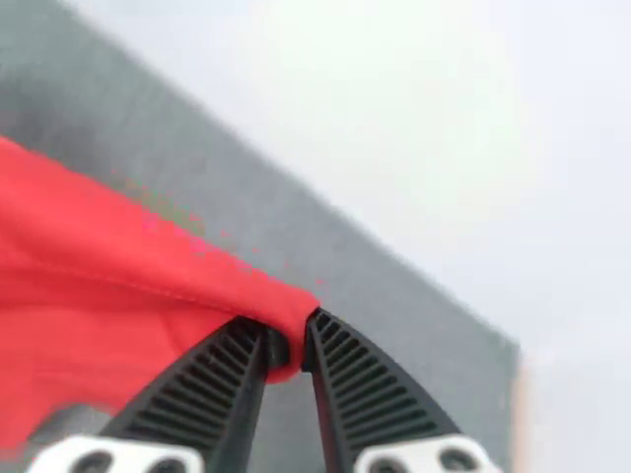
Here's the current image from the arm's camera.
**From this vantage point, how far off is point column 617, row 18 (centimetres)? Digits only.**
33.2

**Less than 70 cm between the lens and point column 464, row 183?**
Yes.

**From the camera's viewpoint, is point column 514, row 259 closer in than point column 578, row 154?**
No.

**What depth does the camera see point column 360, row 178 at (centimetres)? Digits only.**
48.4

